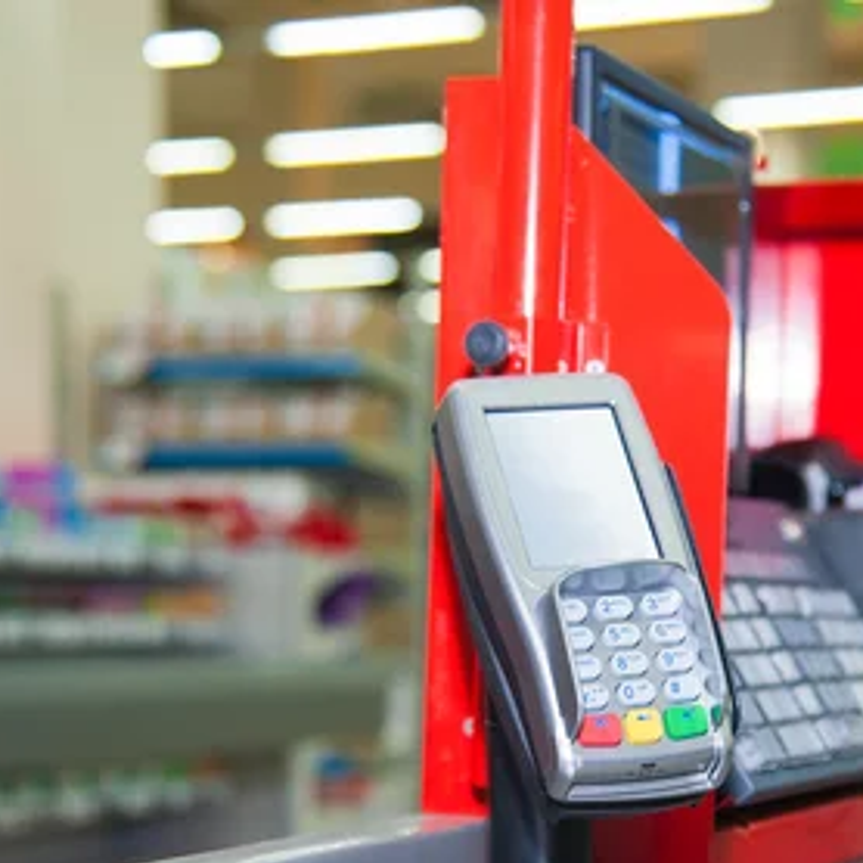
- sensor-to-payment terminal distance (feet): 3.5
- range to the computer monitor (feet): 4.4
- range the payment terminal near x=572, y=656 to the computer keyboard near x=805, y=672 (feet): 1.0
